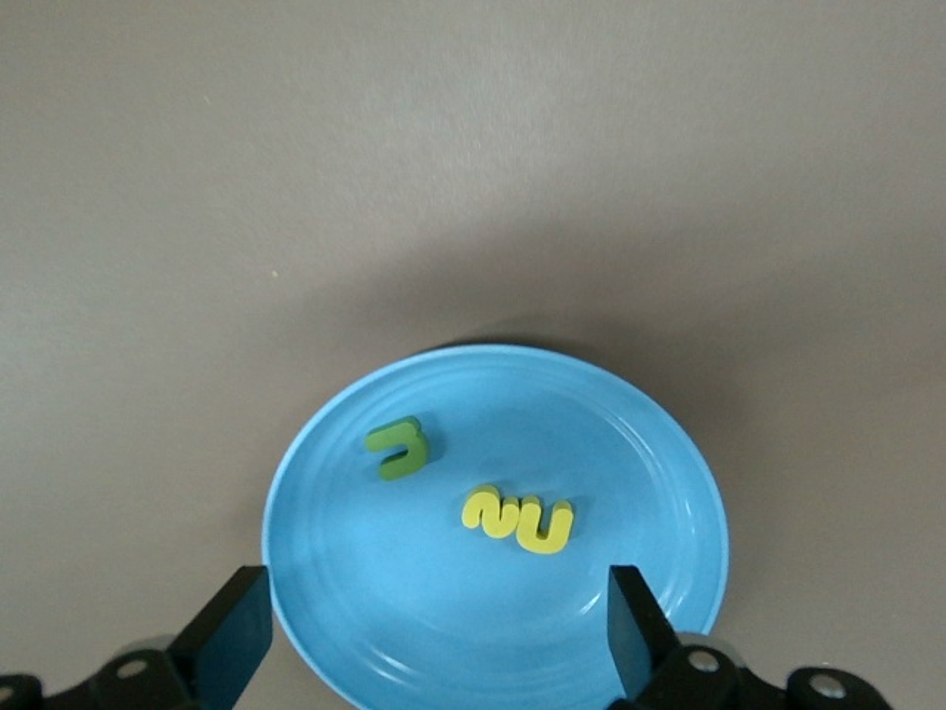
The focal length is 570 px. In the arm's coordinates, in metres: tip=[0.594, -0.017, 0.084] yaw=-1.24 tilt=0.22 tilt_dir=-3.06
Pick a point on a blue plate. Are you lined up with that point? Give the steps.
Blue plate: pixel (355, 577)
Going straight down, the gripper lands at: (463, 447)
Error right in the image ≈ -0.051 m
Error up in the image ≈ -0.064 m
Image right, in the arm's axes = (cos(yaw), sin(yaw)) = (cos(-1.24), sin(-1.24)) = (0.325, -0.946)
Image up, in the arm's axes = (-sin(yaw), cos(yaw)) = (0.946, 0.325)
Move = error right × image right + error up × image up = -0.051 × (0.325, -0.946) + (-0.064) × (0.946, 0.325) = (-0.077, 0.027) m
Goal = tip + move = (0.594, -0.017) + (-0.077, 0.027) = (0.517, 0.010) m
Length of the move = √((-0.077)² + 0.027²) = 0.082 m
Lined up (within 0.02 m)? 0.082 ≥ 0.02, so no
